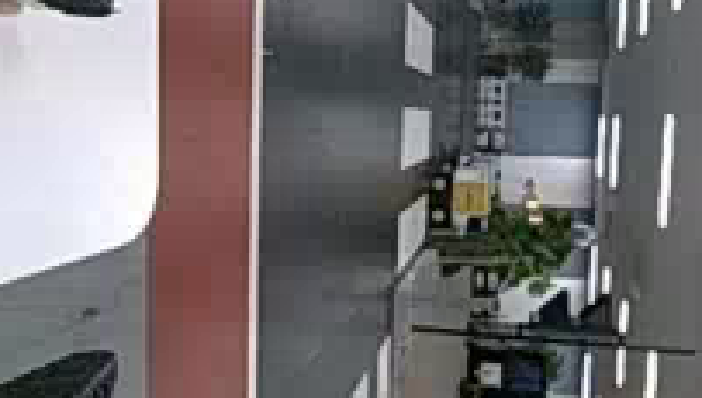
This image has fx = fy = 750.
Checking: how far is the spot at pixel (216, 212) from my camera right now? ~275.5 cm
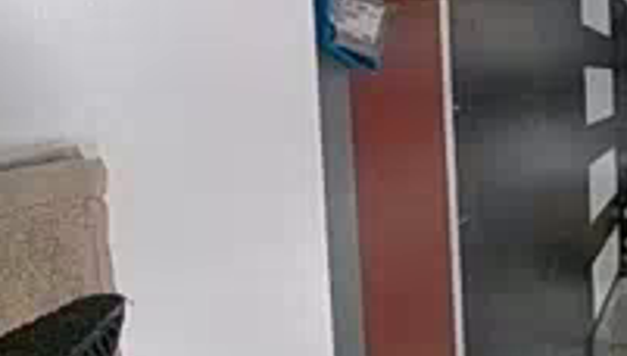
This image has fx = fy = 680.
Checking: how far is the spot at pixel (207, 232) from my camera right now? ~38.7 cm
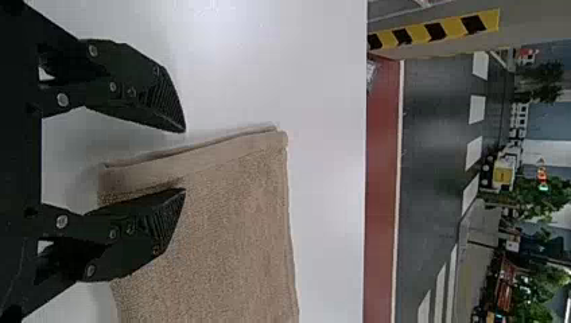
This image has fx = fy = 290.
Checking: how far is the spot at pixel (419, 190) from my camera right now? ~351.4 cm
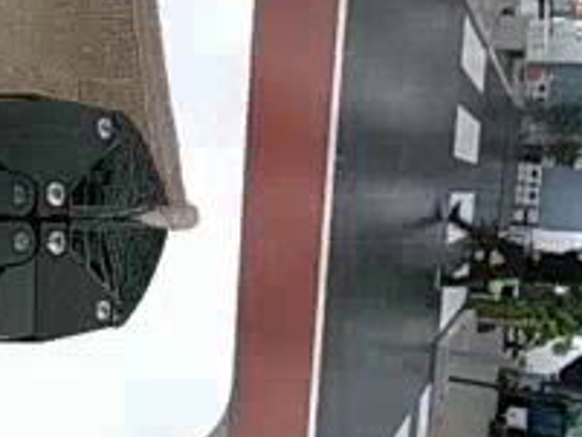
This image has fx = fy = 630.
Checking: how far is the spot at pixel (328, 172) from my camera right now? ~314.8 cm
